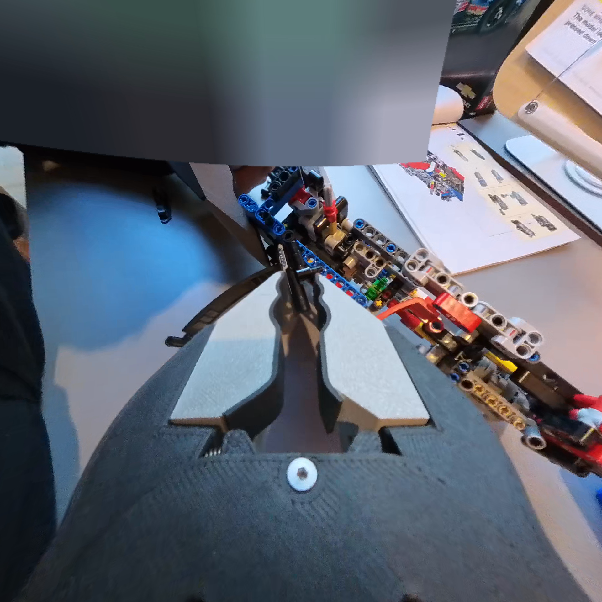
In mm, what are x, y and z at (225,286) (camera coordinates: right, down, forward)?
(-71, -14, 237)

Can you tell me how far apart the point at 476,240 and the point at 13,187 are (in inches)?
21.10

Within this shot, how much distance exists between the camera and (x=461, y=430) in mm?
62

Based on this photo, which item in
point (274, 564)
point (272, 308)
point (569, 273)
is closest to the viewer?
point (274, 564)

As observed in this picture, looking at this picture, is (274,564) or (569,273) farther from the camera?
(569,273)

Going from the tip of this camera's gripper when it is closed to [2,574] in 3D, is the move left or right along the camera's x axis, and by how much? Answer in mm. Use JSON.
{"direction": "left", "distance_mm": 147}

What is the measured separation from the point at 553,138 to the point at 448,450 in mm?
420

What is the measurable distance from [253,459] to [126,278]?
23.9cm

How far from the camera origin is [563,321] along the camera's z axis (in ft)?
0.83

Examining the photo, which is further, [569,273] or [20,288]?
[569,273]

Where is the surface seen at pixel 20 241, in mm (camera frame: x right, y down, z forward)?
(-281, -60, 253)

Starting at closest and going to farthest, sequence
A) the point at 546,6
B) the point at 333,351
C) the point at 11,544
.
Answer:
the point at 333,351 → the point at 11,544 → the point at 546,6

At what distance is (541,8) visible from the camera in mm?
324

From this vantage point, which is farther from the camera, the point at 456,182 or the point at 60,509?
the point at 456,182

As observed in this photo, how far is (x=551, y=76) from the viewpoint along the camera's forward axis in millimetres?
296

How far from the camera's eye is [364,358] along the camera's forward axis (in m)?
0.08

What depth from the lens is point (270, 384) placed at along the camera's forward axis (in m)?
0.07

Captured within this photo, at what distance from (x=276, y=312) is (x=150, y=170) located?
0.29 meters

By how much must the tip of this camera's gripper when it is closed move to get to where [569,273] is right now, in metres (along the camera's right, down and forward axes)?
(0.304, -0.017, 0.133)

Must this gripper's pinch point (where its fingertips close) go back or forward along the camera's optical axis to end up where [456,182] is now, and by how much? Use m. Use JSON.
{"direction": "forward", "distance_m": 0.187}

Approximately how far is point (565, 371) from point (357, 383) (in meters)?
0.28

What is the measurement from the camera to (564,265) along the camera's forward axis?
290 mm

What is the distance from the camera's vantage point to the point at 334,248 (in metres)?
0.16

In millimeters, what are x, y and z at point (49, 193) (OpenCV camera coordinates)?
(-267, -113, 267)

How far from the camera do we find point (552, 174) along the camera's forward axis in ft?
1.21

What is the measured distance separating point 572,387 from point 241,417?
164mm

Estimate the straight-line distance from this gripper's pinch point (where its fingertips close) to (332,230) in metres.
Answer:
0.04
